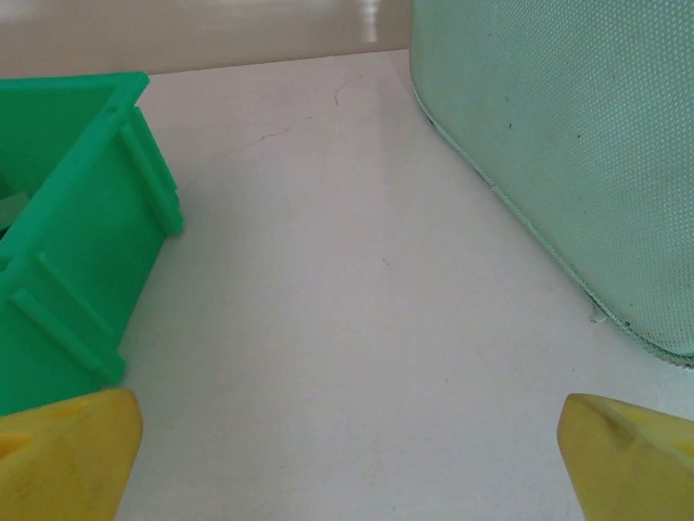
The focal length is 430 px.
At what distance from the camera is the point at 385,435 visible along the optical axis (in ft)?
0.530

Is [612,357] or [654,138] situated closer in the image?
[654,138]

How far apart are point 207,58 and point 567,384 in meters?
0.407

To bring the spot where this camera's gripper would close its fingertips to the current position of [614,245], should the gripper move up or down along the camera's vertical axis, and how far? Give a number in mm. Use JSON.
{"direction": "up", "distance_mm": 39}

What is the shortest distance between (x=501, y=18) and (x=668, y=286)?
0.127m

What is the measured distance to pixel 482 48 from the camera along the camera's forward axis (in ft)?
0.664

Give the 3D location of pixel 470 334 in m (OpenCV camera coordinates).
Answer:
(0.055, 0.032, 0.186)

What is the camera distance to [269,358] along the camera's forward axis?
187mm

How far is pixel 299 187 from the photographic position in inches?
10.33

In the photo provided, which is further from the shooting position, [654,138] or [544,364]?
[544,364]

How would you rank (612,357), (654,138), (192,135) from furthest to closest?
(192,135)
(612,357)
(654,138)

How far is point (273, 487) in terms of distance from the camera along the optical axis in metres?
0.153

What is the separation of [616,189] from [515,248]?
0.066 m

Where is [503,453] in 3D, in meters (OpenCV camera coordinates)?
(0.058, 0.070, 0.154)

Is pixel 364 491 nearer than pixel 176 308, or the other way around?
pixel 364 491

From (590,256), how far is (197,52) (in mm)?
387

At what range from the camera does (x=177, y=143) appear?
0.307m

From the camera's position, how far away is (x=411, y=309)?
197mm

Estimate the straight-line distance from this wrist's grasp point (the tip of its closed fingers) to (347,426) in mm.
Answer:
77

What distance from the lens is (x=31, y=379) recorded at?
13.9cm

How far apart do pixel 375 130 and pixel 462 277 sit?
0.450 ft

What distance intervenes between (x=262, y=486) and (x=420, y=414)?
6.4 cm

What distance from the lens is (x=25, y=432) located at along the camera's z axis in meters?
0.071

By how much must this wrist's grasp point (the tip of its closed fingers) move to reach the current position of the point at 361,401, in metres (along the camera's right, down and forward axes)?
(0.005, 0.023, 0.077)

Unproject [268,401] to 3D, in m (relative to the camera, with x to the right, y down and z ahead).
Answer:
(-0.031, 0.058, 0.174)

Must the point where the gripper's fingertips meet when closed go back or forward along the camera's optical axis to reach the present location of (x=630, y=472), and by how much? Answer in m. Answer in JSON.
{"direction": "back", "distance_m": 0.021}

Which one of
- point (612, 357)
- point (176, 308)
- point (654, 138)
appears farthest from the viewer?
point (176, 308)
